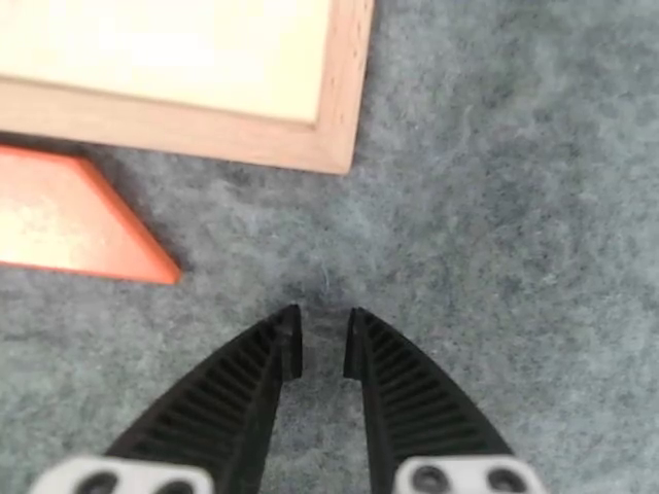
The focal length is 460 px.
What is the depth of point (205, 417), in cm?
8.6
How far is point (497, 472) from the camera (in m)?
0.077
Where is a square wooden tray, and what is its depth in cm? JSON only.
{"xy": [35, 107], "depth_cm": 10.4}
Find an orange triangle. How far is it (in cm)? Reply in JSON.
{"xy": [65, 221], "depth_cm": 10.3}
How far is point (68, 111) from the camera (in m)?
0.105
